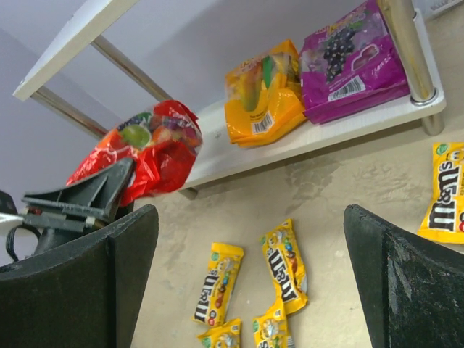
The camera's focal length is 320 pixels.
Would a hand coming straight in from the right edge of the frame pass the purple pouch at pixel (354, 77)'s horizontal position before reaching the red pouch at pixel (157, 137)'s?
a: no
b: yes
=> b
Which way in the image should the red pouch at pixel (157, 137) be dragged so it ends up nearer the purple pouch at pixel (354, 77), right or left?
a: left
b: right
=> b
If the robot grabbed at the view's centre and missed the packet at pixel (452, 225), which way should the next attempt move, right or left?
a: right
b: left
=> a
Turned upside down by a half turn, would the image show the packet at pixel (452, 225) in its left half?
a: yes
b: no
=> a
